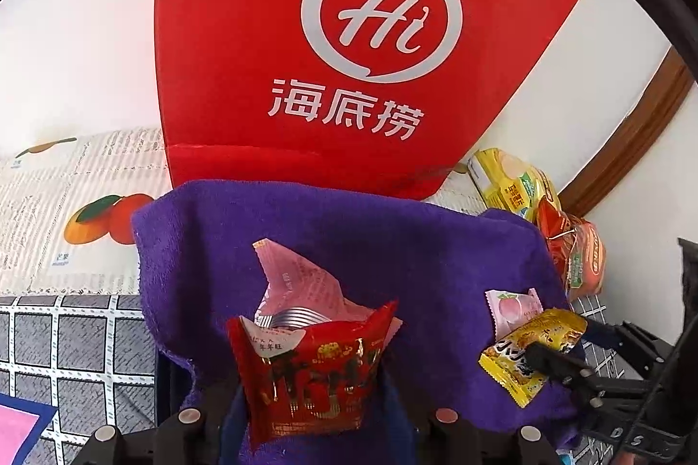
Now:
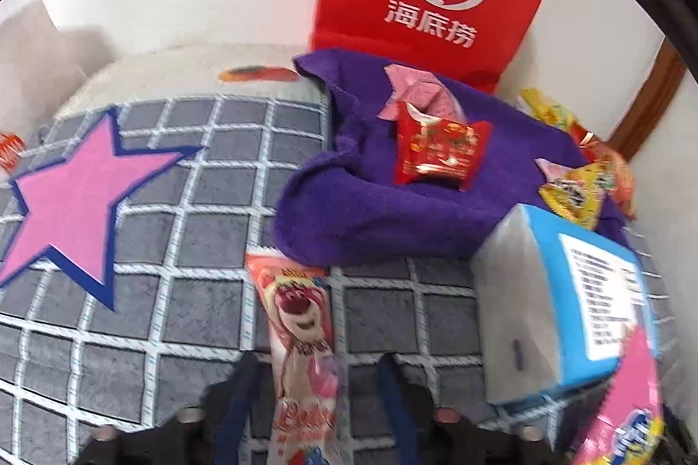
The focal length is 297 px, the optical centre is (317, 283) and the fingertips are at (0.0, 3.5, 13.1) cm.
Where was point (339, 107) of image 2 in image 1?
[171, 365]
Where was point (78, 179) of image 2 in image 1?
out of view
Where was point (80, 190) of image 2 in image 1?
out of view
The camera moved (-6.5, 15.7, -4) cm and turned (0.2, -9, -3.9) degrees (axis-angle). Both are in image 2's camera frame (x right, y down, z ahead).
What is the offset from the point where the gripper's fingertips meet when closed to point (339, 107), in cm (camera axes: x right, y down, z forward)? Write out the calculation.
In image 1: (171, 365)
Lens distortion: too large to triangulate
Estimated depth ≈ 17.5 cm
Right of the camera ≈ 1.5 cm
Down from the camera ≈ -11.9 cm
From the fingertips = (right, down, depth) − fingertips = (1.5, -11.9, 17.5) − (0.0, 3.5, 13.1) = (1.5, -15.4, 4.4) cm
Would the fingertips close on that exact spot? no
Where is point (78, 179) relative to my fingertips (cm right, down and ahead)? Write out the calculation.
In image 1: out of view, so can't triangulate
Estimated depth ≈ 15.0 cm
Right of the camera ≈ -17.0 cm
Down from the camera ≈ -7.4 cm
From the fingertips = (right, down, depth) − fingertips = (-17.0, -7.4, 15.0) − (0.0, 3.5, 13.1) = (-17.0, -10.9, 1.9) cm
Would the fingertips close on that exact spot? no
